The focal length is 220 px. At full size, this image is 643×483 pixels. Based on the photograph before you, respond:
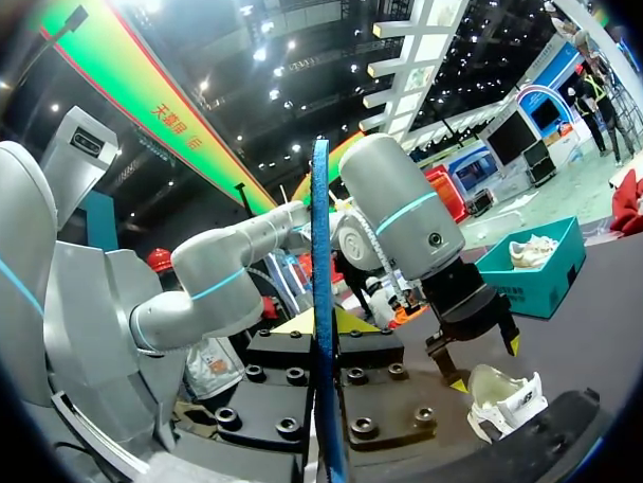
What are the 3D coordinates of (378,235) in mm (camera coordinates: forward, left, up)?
(267, -69, 7)

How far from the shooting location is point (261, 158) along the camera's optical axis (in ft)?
23.47

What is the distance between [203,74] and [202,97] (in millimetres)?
676

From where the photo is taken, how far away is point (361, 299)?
12.798 ft

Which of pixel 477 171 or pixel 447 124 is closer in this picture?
pixel 477 171

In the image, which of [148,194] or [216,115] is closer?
[216,115]

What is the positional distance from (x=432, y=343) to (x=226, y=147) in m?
6.49

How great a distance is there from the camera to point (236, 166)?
621.9cm

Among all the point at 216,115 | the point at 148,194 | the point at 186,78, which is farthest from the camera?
the point at 148,194

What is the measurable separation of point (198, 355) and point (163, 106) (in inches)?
202.53

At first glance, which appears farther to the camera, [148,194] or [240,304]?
[148,194]

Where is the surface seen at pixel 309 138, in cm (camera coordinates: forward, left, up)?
(714.9, 42.5, 354.3)

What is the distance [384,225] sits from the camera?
254 mm

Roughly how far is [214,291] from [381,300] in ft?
8.29

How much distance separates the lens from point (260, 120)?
573.8cm

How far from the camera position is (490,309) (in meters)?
0.17

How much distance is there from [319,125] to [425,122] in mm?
4790

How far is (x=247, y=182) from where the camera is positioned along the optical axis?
7.07 m

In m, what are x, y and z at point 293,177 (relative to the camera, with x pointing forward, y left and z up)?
(8.348, 1.083, 2.456)

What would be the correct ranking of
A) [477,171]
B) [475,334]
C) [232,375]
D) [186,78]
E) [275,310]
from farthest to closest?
[477,171] → [186,78] → [275,310] → [232,375] → [475,334]

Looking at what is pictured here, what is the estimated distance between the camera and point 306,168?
325.25 inches

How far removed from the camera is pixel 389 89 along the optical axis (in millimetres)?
5919

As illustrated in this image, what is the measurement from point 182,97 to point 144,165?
7.897ft
